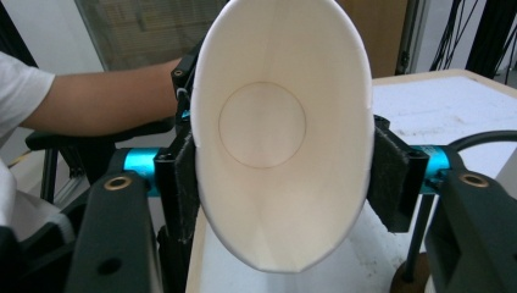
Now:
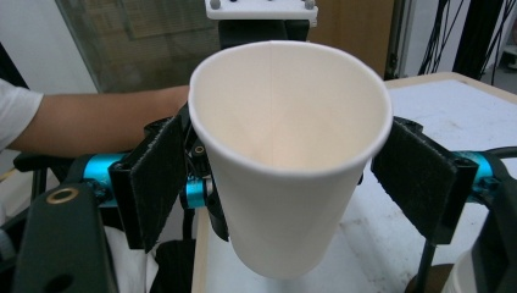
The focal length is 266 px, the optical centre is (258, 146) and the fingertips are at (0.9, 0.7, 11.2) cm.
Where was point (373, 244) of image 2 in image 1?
[368, 230]
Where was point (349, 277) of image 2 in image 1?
[342, 260]
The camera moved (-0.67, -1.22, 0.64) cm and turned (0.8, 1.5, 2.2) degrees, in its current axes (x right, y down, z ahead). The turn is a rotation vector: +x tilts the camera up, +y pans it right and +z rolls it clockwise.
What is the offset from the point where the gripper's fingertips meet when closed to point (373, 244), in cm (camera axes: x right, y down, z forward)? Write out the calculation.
In image 1: (368, 230)
Lens distortion: small
Corrected for the turn = (368, 230) rotated by (-0.8, -1.5, -2.2) degrees = (364, 229)
Parallax in y = 229 − 244 = -15 px
Pixels from centre = 229 − 146 = 83 px
Depth = (focal length × move down − pixels from centre × move ahead) ÷ parallax = (266 × (-1.22) − 83 × 0.64) ÷ (-15) = (-324.52 − 53.12) ÷ (-15) = -377.64 ÷ (-15) = 25.2 cm
Right of the camera ≈ 11.0 cm
Down from the camera ≈ 9.4 cm
Offset = (right, down, depth) − fingertips = (11.0, 9.4, 25.2) − (0.9, 0.7, 11.2) = (10.1, 8.7, 14.0) cm
Between the fingers? no
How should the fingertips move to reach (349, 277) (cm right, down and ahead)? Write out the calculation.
In image 1: (342, 260)
Lens distortion: small
Corrected for the turn = (342, 260) rotated by (-0.8, -1.5, -2.2) degrees = (339, 260)
Parallax in y = 260 − 277 = -17 px
Pixels from centre = 260 − 146 = 114 px
Depth = (focal length × move down − pixels from centre × move ahead) ÷ parallax = (266 × (-1.22) − 114 × 0.64) ÷ (-17) = (-324.52 − 72.96) ÷ (-17) = -397.48 ÷ (-17) = 23.4 cm
Right of the camera ≈ 8.1 cm
Down from the camera ≈ 11.7 cm
Offset = (right, down, depth) − fingertips = (8.1, 11.7, 23.4) − (0.9, 0.7, 11.2) = (7.2, 11.0, 12.2) cm
Between the fingers? no
